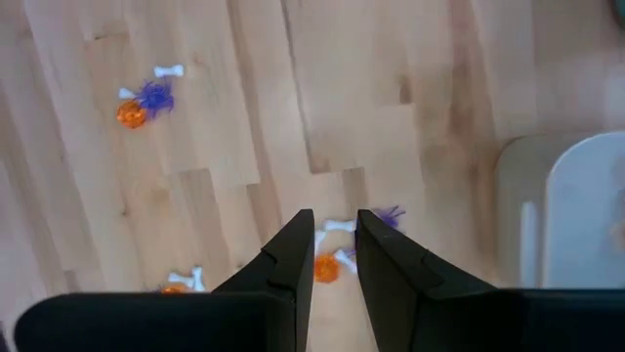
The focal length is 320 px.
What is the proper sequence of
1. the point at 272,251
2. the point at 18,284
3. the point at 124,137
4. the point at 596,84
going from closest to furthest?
1. the point at 272,251
2. the point at 596,84
3. the point at 124,137
4. the point at 18,284

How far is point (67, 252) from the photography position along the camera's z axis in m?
0.310

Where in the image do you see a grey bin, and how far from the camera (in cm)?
(565, 225), 24.1 cm

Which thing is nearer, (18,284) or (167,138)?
(167,138)

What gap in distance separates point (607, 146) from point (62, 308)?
312 millimetres

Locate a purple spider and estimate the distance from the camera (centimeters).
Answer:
[392, 212], 26.0 centimeters

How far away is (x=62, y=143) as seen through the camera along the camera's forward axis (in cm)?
28.8

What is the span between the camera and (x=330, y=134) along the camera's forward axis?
255 millimetres

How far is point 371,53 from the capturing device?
0.787 ft

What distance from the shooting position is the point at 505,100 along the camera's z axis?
23.3 cm

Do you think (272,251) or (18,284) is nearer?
(272,251)

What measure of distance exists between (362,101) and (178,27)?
6.32 inches

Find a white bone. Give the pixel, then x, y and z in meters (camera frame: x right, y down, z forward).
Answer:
[336,227], at (0.023, 0.045, 0.266)

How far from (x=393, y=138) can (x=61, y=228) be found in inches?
12.72

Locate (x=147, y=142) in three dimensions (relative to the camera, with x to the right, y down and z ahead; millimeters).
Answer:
(-142, -27, 277)

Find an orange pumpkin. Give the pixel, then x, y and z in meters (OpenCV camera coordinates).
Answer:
(325,268), at (0.014, 0.081, 0.271)

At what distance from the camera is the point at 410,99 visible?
0.242 m

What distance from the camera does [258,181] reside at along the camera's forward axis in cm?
27.1

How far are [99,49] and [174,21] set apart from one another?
73 millimetres

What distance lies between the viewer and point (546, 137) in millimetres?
211

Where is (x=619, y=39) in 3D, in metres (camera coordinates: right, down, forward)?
(0.214, -0.092, 0.217)
